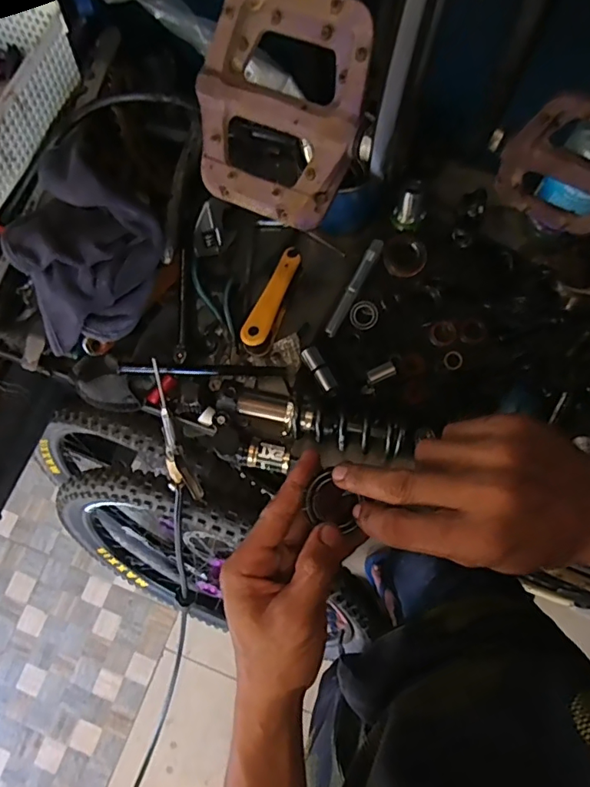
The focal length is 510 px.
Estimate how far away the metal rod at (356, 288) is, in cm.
59.3
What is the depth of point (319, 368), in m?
0.565
